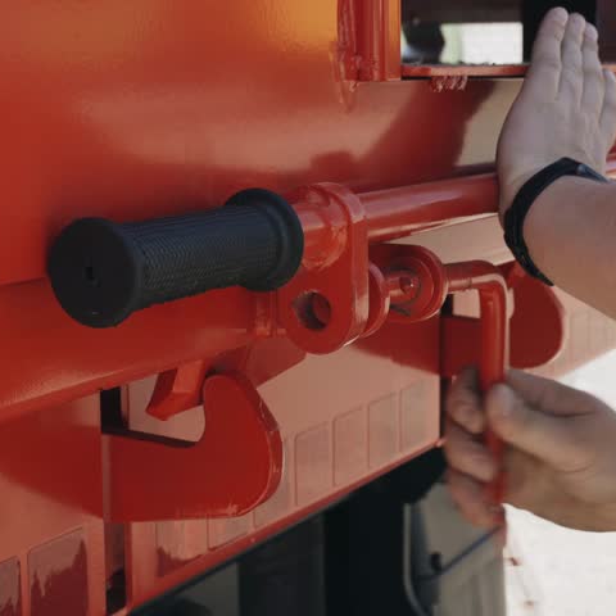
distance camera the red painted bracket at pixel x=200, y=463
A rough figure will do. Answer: around 91 cm
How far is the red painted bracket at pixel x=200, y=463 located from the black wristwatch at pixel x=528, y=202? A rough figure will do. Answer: around 24 cm
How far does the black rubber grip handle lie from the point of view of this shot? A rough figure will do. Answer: around 77 cm
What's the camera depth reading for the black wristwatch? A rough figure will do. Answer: around 98 cm
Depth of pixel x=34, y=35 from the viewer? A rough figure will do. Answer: around 76 cm
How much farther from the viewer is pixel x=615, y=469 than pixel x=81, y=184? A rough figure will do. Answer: around 38 cm
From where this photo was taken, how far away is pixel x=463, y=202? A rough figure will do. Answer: around 99 cm
